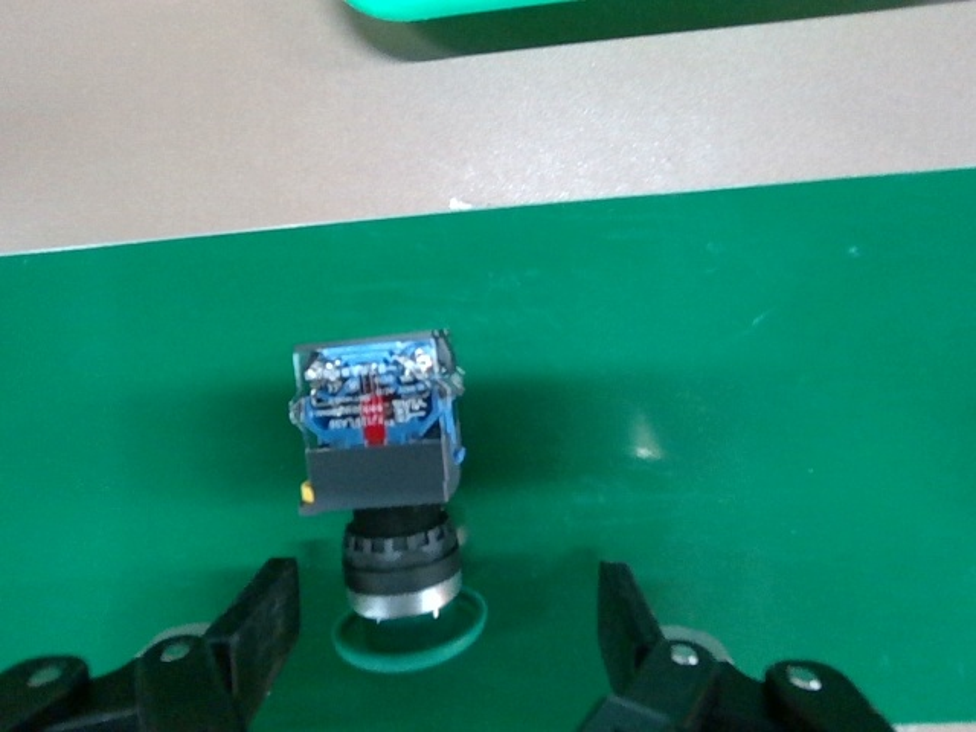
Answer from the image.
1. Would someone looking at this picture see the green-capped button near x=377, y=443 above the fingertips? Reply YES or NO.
YES
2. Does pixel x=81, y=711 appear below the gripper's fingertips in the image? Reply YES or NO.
YES
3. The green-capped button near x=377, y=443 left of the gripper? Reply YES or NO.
YES
